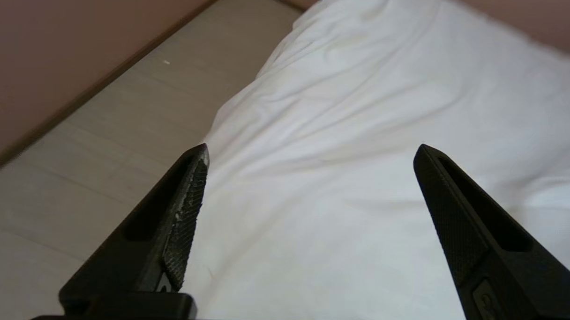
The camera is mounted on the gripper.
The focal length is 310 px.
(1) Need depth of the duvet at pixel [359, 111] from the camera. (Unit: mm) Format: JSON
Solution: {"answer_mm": 484}
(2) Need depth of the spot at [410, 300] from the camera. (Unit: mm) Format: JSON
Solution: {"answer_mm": 344}
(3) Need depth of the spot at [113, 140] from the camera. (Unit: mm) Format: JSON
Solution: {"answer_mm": 1084}
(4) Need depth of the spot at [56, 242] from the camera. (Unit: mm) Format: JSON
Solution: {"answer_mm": 823}
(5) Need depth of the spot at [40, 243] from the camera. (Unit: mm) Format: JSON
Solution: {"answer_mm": 807}
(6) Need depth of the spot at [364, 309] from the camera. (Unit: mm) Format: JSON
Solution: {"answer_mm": 330}
